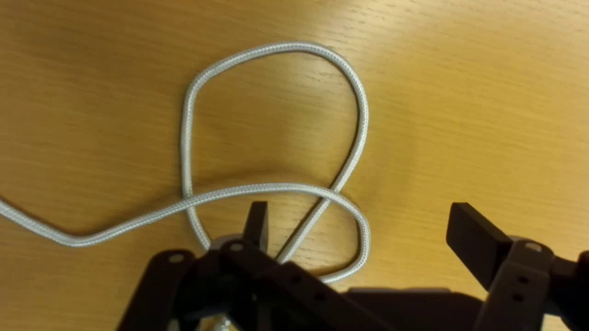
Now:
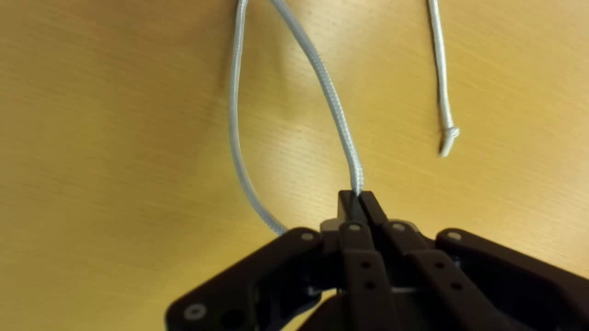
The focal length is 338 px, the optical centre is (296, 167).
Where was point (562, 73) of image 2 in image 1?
out of view
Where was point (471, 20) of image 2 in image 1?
out of view
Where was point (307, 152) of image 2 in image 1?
out of view
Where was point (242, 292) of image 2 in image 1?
on the gripper
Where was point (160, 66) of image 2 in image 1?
out of view
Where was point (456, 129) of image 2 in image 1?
out of view
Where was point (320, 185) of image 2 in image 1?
out of view
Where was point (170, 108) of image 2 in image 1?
out of view
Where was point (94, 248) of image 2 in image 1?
out of view
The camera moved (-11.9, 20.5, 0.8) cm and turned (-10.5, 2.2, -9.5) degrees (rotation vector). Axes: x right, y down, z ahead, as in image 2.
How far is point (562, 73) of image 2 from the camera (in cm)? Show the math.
Match in image 1: out of view, so can't triangulate
Depth ≈ 28.8 cm
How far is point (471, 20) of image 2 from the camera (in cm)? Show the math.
Match in image 1: out of view, so can't triangulate
Depth ≈ 26.2 cm
